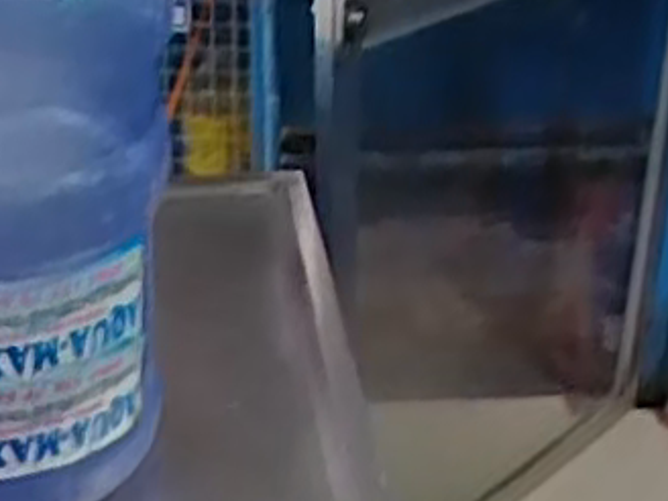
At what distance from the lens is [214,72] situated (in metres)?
2.871

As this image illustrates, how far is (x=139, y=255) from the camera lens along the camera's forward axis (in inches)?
31.07

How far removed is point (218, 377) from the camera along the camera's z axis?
3.267ft

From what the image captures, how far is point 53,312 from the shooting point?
2.452 feet

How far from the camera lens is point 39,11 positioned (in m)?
0.666

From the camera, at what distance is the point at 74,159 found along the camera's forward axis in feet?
2.334

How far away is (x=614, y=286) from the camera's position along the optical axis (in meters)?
2.565

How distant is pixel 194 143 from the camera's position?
2961 millimetres

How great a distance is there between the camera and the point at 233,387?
3.231 feet
